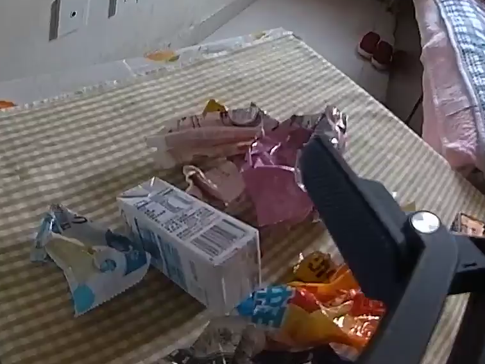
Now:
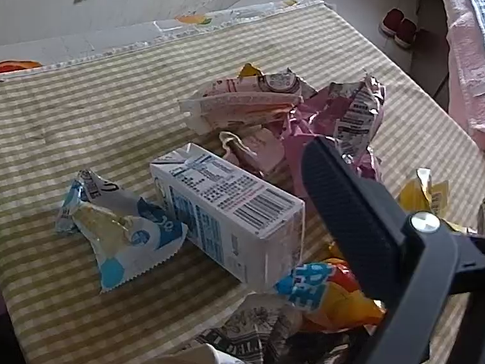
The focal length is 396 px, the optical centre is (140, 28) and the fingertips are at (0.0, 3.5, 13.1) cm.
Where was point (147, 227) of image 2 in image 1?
[114, 256]
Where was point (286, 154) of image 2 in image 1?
[247, 185]
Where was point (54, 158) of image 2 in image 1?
[28, 192]
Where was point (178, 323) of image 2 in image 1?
[149, 344]
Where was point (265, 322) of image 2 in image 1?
[229, 342]
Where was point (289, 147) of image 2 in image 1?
[249, 179]
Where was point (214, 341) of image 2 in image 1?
[182, 360]
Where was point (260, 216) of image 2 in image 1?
[215, 244]
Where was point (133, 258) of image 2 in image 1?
[102, 284]
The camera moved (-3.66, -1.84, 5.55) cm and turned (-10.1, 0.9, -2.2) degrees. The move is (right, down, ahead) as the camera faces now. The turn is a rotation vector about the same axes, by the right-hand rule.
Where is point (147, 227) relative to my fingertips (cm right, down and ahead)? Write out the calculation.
In image 1: (114, 256)
Lens distortion: too large to triangulate
Depth ≈ 22.9 cm
Right of the camera ≈ 0.4 cm
Down from the camera ≈ 12.6 cm
Offset = (right, down, depth) − fingertips = (0.4, 12.6, 22.9) − (0.0, 3.5, 13.1) = (0.4, 9.1, 9.8) cm
Between the fingers? no
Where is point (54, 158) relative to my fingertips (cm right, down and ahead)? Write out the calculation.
In image 1: (28, 192)
Lens distortion: too large to triangulate
Depth ≈ 30.2 cm
Right of the camera ≈ -7.0 cm
Down from the camera ≈ 10.4 cm
Offset = (right, down, depth) − fingertips = (-7.0, 10.4, 30.2) − (0.0, 3.5, 13.1) = (-7.0, 6.9, 17.1) cm
Between the fingers? no
